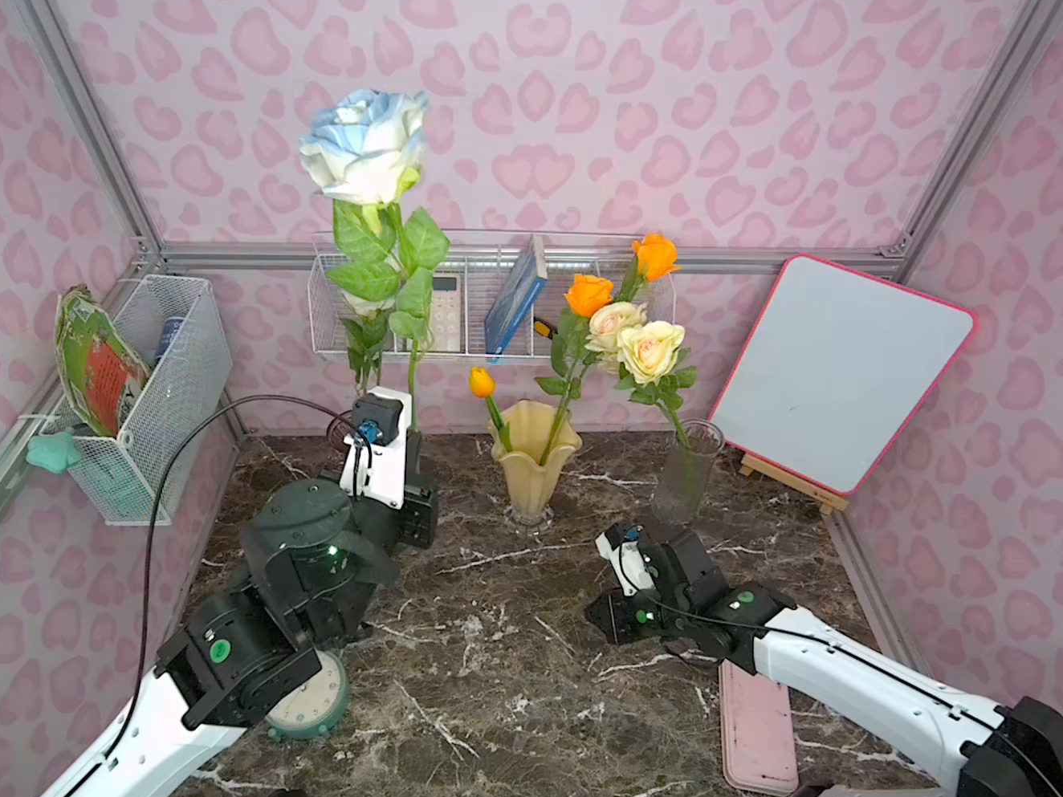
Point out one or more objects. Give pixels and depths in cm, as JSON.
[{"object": "teal hook toy", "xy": [55, 452], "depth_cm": 63.7}, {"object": "green red paper fan", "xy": [100, 371], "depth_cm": 76.9}, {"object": "clear glass vase", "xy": [697, 441], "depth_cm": 100.2}, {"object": "blue book", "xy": [512, 307], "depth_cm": 91.2}, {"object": "yellow flower-shaped vase", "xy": [529, 479], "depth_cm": 94.0}, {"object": "pink-framed whiteboard", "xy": [825, 379], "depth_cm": 92.6}]
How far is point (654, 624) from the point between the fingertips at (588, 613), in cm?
14.4
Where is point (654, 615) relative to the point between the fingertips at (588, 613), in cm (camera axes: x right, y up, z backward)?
5.7, 2.8, 13.3
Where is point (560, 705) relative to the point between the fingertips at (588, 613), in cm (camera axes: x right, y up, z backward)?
-3.3, -14.4, -4.4
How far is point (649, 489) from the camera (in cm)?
113.3
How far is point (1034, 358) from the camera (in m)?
0.78
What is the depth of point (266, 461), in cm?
119.8
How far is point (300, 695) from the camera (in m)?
0.86
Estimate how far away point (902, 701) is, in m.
0.47
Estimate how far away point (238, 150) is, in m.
0.87
